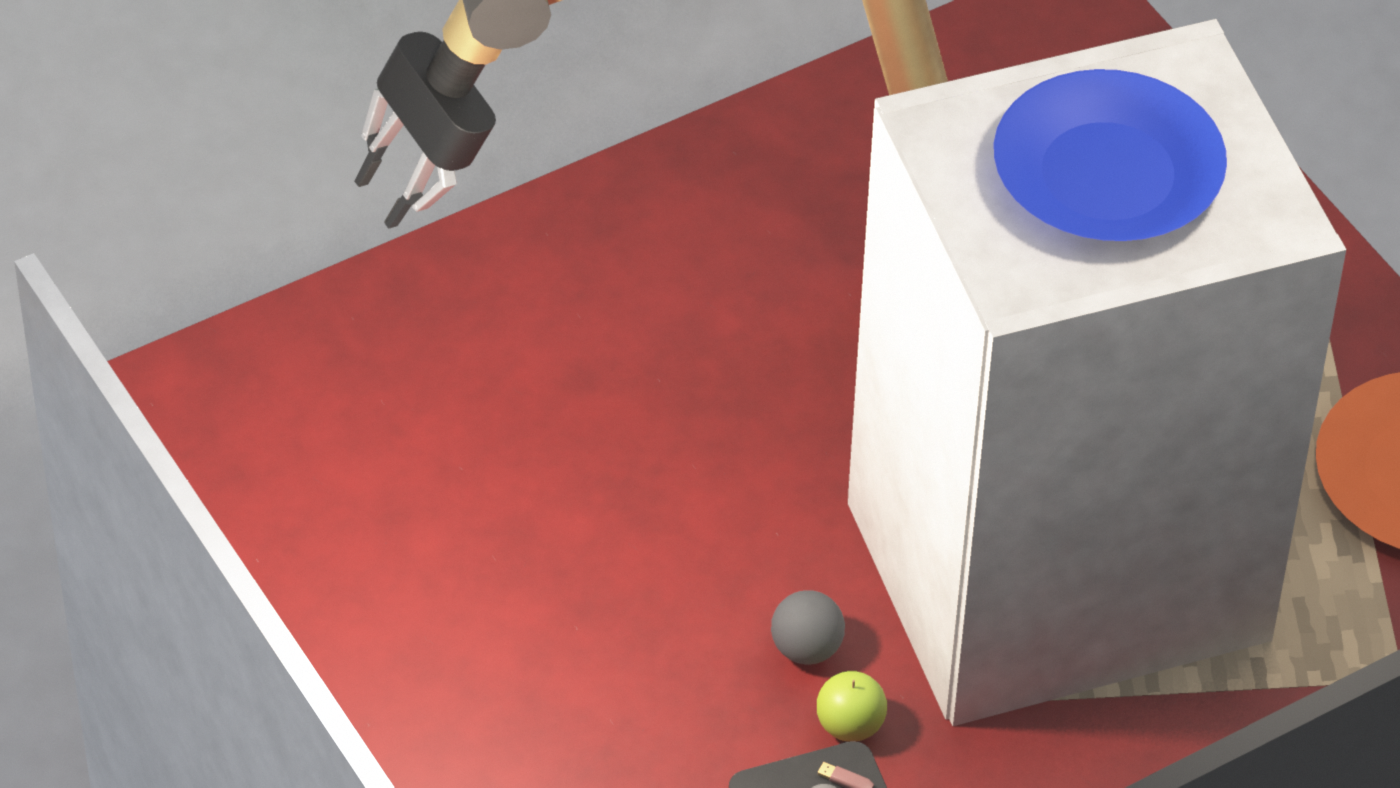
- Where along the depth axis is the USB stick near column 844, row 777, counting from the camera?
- 3.99 m.
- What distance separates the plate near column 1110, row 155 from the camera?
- 3.86 m.
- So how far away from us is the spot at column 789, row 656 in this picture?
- 4.16 m.
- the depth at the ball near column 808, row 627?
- 4.14 m.
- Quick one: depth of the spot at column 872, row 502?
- 4.22 m.
